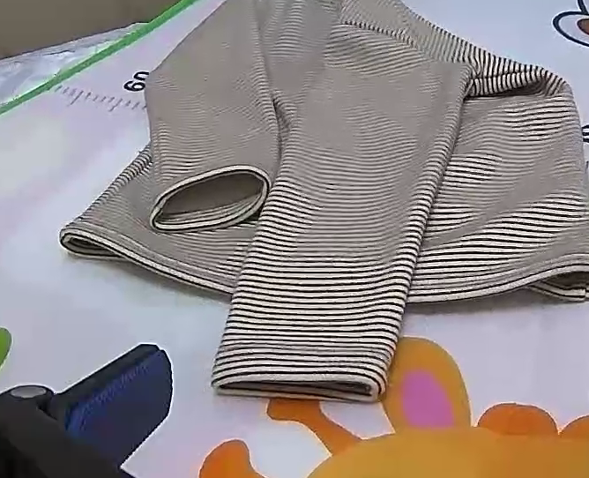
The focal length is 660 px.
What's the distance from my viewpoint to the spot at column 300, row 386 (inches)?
Roughly 13.8 in from the viewpoint.

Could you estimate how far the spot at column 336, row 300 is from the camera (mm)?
372 mm or so.

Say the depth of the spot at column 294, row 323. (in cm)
36.8 cm from the camera.

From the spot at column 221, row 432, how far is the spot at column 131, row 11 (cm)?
Straight line: 46.4 cm.

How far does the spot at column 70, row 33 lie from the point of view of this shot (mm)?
Depth: 657 mm.

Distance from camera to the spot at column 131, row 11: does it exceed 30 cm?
Yes.

